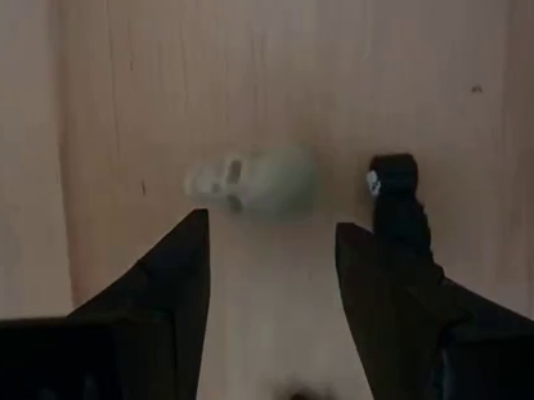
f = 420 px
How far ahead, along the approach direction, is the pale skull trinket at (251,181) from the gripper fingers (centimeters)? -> 1 cm ahead.
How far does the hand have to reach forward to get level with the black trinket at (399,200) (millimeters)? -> Still 8 mm.
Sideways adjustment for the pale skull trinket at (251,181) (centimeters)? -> 1 cm to the left or so.
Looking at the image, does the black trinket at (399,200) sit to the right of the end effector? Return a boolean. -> True
